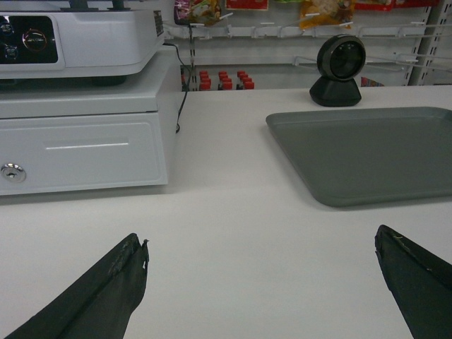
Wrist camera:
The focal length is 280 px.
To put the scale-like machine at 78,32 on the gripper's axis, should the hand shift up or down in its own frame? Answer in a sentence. For pointing at the scale-like machine at 78,32, the required vertical shift in the gripper's frame is up.
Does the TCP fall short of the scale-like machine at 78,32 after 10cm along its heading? Yes.
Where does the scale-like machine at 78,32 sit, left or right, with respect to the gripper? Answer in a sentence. To reach the scale-like machine at 78,32, the hand has to go left.
